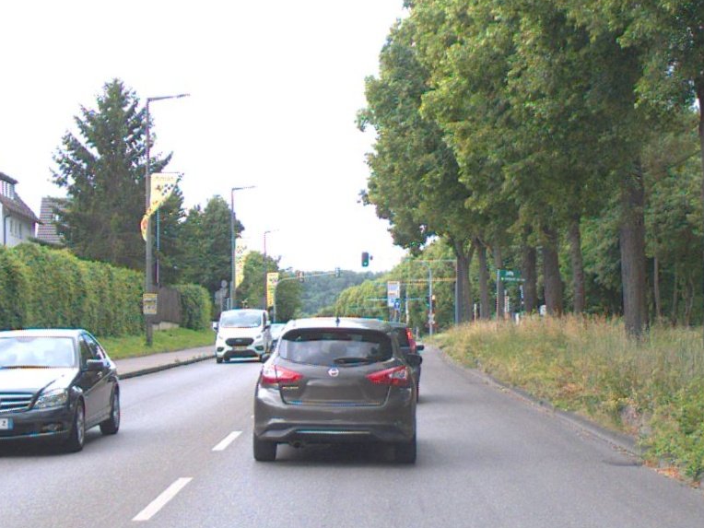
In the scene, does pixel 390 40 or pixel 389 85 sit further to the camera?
pixel 389 85

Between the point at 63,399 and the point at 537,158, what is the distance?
16.5m

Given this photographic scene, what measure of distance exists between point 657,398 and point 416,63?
2258 centimetres

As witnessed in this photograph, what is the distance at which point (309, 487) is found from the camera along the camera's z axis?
1371 centimetres

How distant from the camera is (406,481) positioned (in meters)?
14.2

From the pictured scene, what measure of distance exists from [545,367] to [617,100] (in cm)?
599

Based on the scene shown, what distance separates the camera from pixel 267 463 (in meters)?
15.6

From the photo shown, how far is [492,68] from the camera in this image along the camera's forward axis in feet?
102

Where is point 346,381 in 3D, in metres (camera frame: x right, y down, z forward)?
(-0.05, 1.15, 15.29)

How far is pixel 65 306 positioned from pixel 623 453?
135 ft

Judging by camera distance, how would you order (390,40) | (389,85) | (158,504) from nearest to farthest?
(158,504), (390,40), (389,85)

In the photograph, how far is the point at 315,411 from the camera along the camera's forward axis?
1522 cm

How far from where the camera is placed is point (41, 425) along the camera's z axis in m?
18.0

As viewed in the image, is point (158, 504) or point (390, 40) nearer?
point (158, 504)

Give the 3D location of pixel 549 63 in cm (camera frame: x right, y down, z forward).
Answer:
(334, -323, 2515)

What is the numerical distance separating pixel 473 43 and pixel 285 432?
17458mm

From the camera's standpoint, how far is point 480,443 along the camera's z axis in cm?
1883

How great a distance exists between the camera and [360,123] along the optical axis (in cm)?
5179

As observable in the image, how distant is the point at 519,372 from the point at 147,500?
2304cm

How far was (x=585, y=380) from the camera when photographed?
986 inches

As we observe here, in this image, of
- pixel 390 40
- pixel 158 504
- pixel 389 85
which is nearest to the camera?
pixel 158 504

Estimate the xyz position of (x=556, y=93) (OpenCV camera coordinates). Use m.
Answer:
(4.17, -3.32, 30.32)

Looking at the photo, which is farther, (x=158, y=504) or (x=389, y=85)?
(x=389, y=85)
